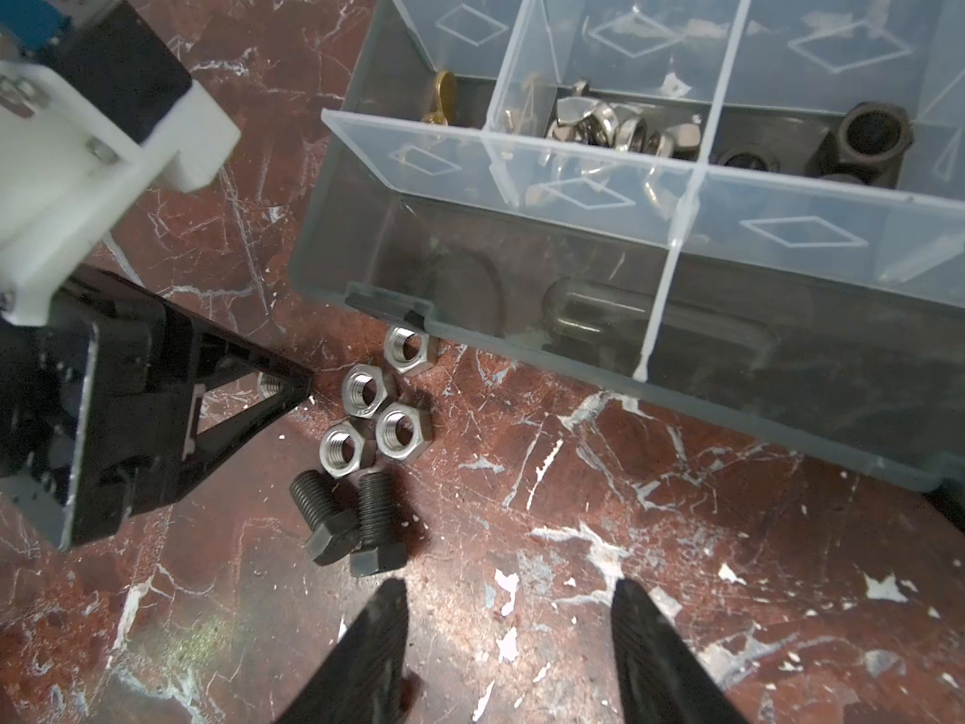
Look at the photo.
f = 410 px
<question>Which way should the gripper drift, left or right, to bump into the black screw at [332, 521]?
A: right
B: left</question>
<answer>B: left</answer>
<question>Ranked by vertical place in the image, with rank 1 nearest the top edge, which of the black screw at [332, 521] or the shiny silver nut at [368, 385] has the lower-numbered rank?
A: the shiny silver nut
B: the black screw</question>
<answer>A: the shiny silver nut</answer>
